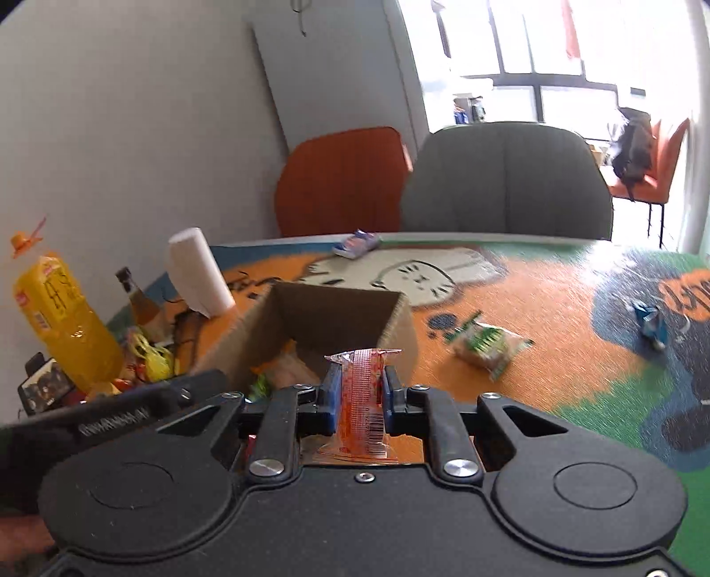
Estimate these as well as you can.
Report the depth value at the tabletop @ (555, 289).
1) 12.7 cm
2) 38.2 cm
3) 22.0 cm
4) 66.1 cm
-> 2) 38.2 cm
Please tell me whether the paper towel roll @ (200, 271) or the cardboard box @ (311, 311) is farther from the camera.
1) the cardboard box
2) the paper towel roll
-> 2) the paper towel roll
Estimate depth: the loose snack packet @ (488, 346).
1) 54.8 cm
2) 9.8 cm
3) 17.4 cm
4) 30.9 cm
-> 4) 30.9 cm
